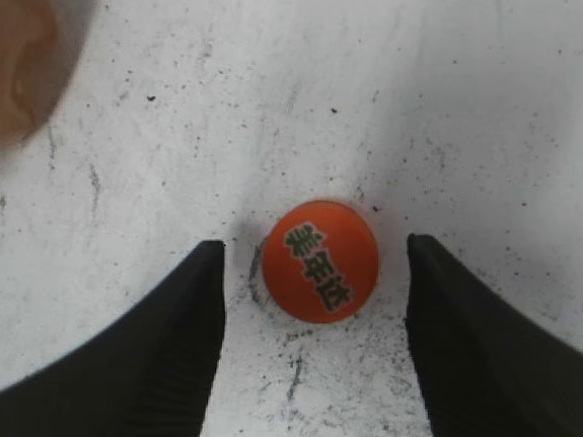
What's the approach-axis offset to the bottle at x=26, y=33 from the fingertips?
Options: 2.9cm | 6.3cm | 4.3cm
2.9cm
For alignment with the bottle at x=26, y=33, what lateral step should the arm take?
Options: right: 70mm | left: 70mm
left: 70mm
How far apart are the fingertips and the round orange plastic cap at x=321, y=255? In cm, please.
0.7cm
